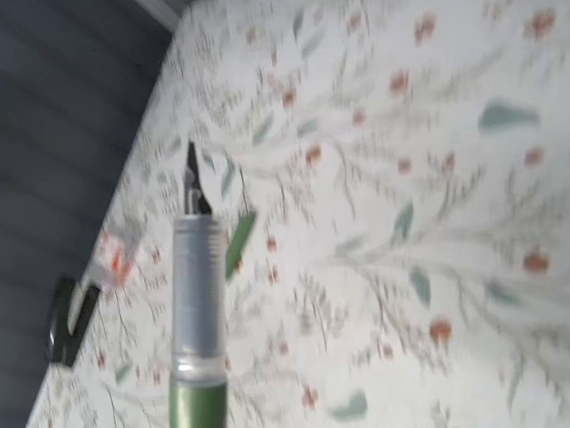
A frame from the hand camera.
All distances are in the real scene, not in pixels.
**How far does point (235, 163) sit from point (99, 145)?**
Approximately 282 mm.

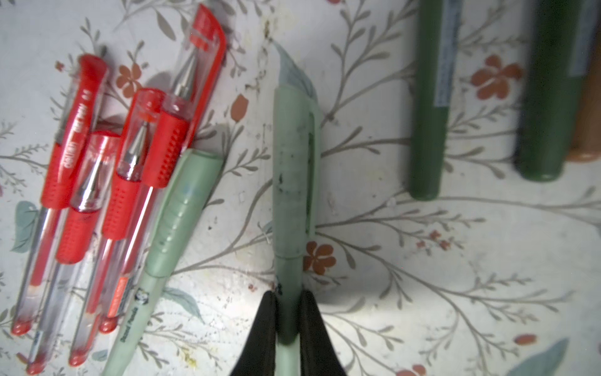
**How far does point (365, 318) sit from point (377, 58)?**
Approximately 103 mm.

